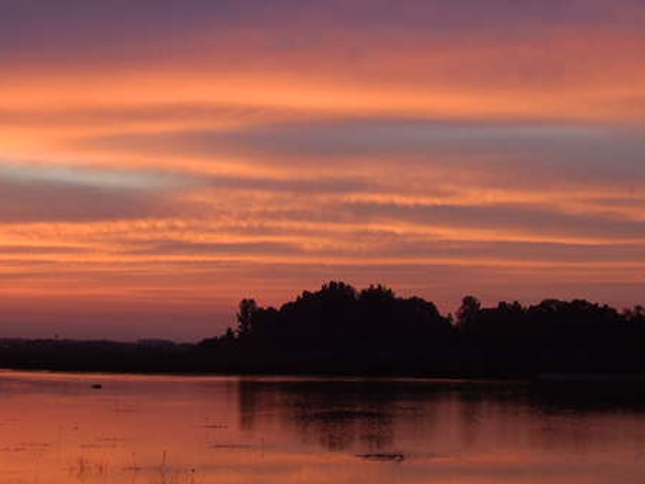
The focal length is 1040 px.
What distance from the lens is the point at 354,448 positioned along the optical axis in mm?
30555

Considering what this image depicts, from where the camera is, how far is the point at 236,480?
23462 mm

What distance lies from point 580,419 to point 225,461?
21494 millimetres

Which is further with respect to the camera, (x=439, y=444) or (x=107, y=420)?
(x=107, y=420)

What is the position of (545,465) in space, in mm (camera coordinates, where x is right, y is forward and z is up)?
(5942, 27973, -5985)

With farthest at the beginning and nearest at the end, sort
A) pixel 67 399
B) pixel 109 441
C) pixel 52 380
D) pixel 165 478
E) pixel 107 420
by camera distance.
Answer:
pixel 52 380 → pixel 67 399 → pixel 107 420 → pixel 109 441 → pixel 165 478

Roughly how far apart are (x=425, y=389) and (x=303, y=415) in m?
25.6

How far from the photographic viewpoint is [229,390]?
6313 centimetres

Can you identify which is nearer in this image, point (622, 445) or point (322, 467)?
point (322, 467)

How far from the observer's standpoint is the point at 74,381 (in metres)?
73.6

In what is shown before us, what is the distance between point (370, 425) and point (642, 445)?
963 cm

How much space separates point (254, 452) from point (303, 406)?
774 inches

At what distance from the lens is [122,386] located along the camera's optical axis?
67.4 m

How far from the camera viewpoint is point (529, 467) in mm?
27586

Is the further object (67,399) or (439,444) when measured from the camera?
(67,399)

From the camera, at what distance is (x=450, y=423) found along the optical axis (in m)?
40.2

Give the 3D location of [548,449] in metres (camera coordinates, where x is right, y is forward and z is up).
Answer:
(6.86, 31.91, -6.34)

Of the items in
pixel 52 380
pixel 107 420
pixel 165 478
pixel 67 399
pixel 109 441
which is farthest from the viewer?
pixel 52 380

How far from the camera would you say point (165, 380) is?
77929 millimetres

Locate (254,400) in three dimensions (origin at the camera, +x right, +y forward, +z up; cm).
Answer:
(-346, 5257, -808)

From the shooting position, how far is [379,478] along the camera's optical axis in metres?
24.2

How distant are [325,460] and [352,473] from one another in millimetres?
2694

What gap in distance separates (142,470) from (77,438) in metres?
8.01
